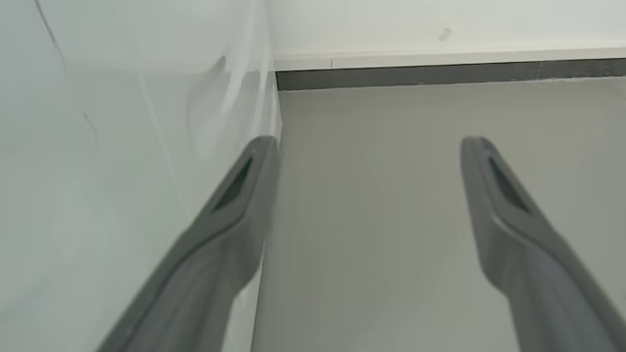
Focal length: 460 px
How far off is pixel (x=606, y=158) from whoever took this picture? 0.709 m
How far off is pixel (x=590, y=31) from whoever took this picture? 0.794 m
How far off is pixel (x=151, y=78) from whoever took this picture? 0.273 m
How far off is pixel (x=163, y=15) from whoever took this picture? 0.292 m
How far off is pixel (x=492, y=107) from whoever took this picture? 0.832 m
